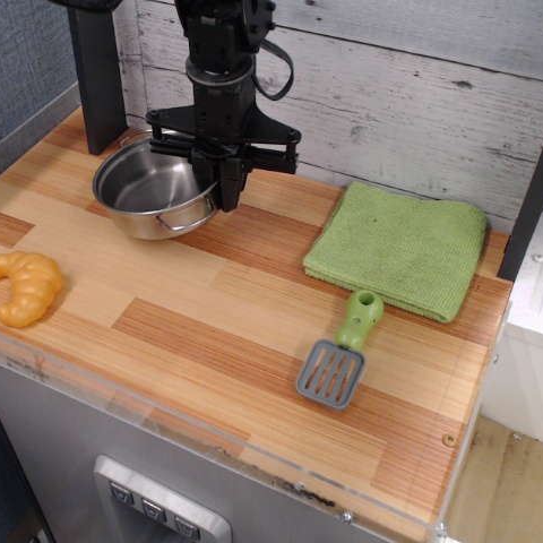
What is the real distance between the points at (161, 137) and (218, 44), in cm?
9.6
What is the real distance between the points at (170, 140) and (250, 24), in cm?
11.1
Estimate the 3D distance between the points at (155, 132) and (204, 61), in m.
0.076
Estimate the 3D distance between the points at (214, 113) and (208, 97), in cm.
1.2
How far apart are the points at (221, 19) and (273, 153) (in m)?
0.102
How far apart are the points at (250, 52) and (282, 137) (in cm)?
6.0
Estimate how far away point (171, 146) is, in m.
0.462
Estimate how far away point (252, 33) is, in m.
0.381
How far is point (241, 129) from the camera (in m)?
0.436
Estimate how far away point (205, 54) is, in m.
0.394
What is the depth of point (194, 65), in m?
0.402
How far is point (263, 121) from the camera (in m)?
0.443
